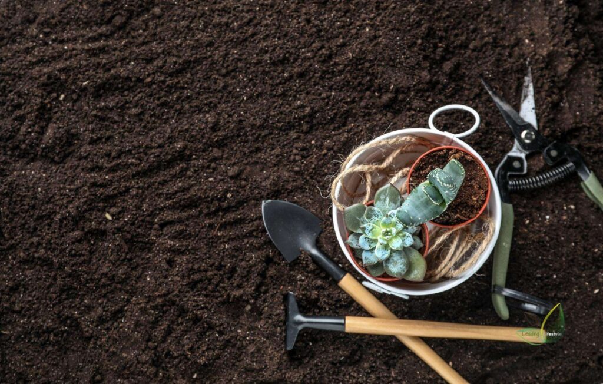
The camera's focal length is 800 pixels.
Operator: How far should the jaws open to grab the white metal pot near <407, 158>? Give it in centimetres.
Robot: 11.7 centimetres
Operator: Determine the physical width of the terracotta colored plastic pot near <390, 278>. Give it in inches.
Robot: 2.3 inches
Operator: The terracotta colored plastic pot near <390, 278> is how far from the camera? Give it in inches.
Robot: 22.0 inches
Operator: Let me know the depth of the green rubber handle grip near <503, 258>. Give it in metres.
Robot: 0.622 metres
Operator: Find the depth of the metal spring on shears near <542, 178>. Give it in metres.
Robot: 0.626 metres
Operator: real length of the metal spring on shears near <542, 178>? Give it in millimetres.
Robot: 54 millimetres
